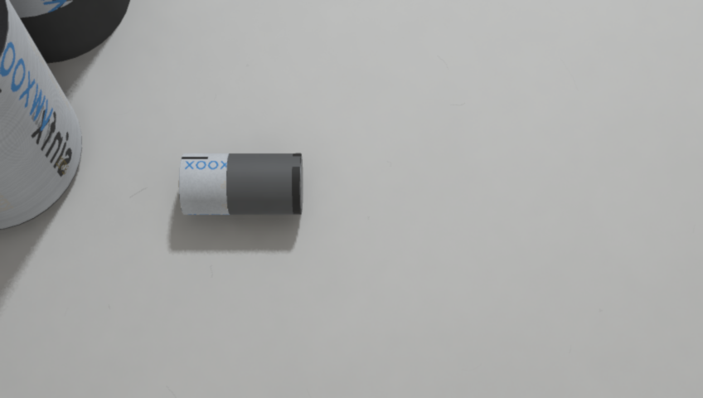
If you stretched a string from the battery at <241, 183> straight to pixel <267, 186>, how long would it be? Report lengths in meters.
0.011 m.
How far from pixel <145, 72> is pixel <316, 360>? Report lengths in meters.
0.154 m.
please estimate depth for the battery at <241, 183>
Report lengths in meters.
0.399 m.
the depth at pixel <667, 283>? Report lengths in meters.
0.412 m.
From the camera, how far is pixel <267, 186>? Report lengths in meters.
0.399 m.
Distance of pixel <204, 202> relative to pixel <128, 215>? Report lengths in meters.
0.041 m.
